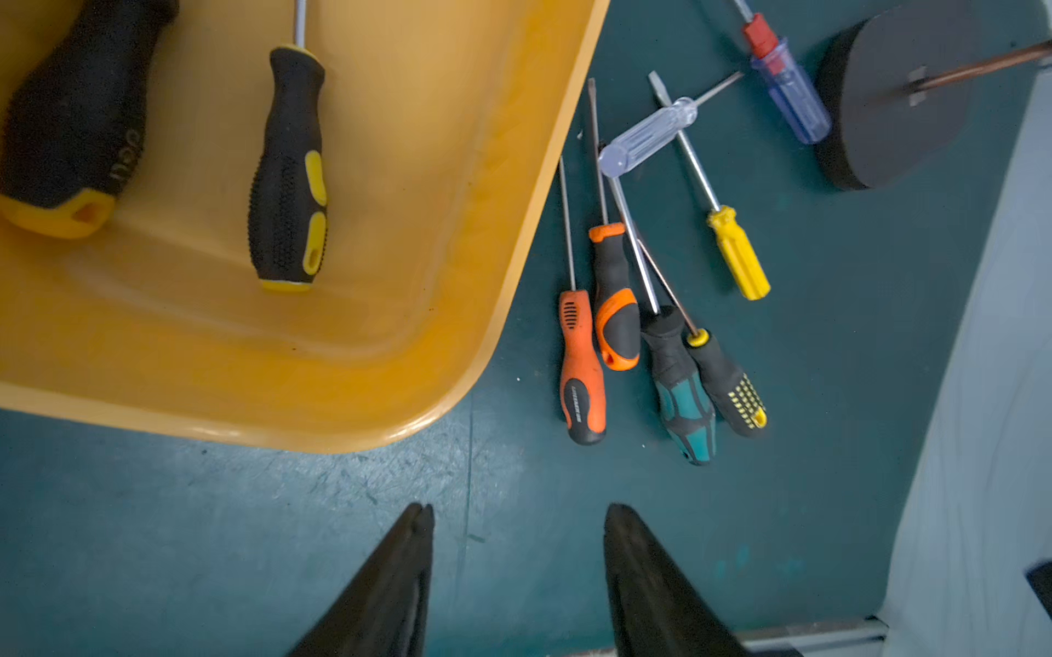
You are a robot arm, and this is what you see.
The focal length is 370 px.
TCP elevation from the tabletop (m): 0.11
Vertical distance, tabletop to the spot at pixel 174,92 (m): 0.00
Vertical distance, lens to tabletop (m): 0.19
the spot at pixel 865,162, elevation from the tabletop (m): 0.02
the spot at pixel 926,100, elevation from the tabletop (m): 0.02
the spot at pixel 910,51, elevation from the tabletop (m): 0.02
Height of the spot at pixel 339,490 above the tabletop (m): 0.00
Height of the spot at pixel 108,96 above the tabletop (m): 0.02
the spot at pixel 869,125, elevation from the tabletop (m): 0.02
